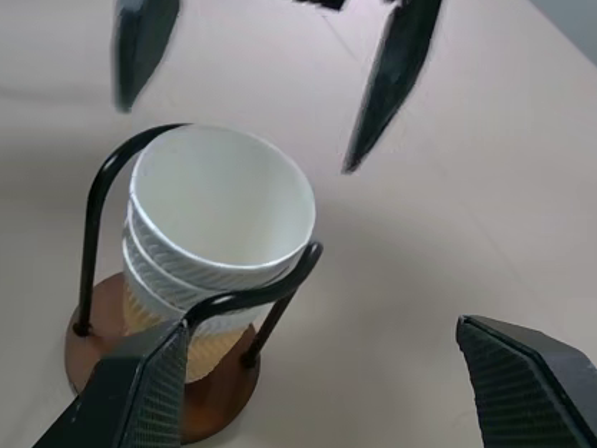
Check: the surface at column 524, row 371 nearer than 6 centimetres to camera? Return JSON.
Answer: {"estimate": false}
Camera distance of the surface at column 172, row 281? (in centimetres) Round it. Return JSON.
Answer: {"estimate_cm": 20}
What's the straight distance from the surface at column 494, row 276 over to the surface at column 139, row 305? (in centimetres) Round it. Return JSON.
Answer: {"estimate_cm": 32}
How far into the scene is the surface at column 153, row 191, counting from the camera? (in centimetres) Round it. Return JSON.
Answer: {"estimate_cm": 21}
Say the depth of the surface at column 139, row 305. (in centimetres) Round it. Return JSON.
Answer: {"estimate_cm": 23}
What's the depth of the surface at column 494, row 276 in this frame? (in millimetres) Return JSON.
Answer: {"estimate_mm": 460}
